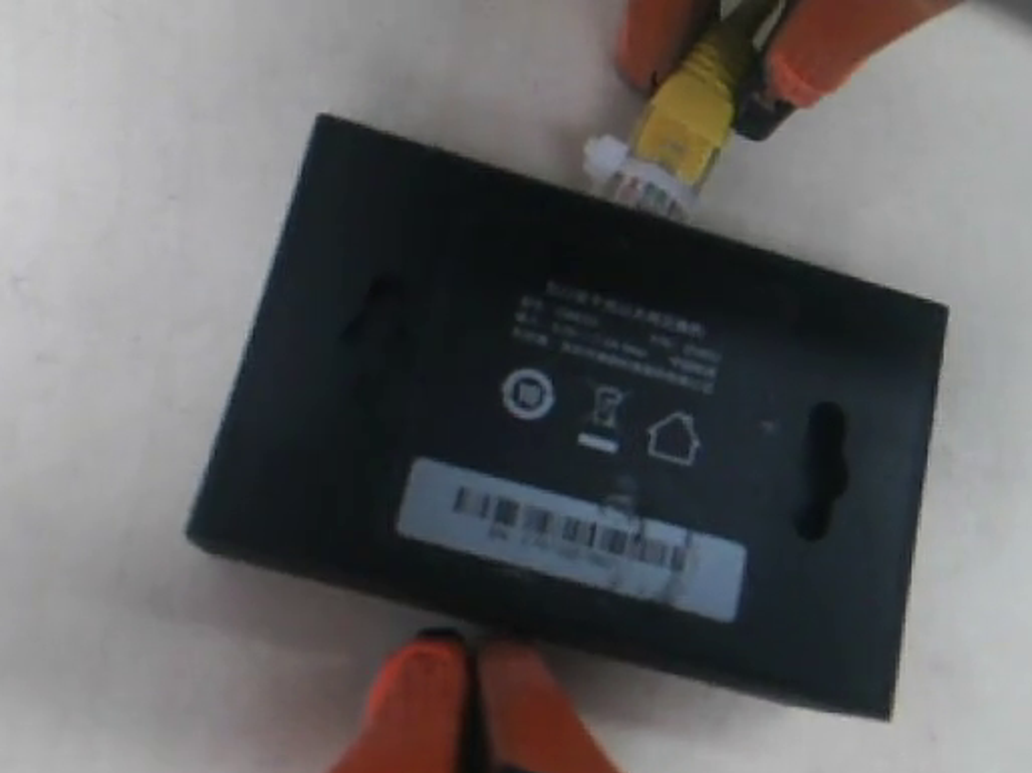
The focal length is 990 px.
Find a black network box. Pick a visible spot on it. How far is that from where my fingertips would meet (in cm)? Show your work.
Where the fingertips would meet: pixel (476, 700), depth ≈ 12.0 cm
Black network box: pixel (535, 410), depth ≈ 11.6 cm
Ahead = object depth − fingertip depth = 11.6 − 12.0 = -0.4 cm
Right of the fingertips ≈ 0.7 cm
Down from the fingertips ≈ -3.5 cm
Total distance = √(ahead² + right² + down²) = √((-0.4)² + 0.7² + (-3.5)²) = 3.6 cm
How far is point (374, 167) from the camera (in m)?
0.120
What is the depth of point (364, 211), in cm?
11.8
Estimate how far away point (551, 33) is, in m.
0.151
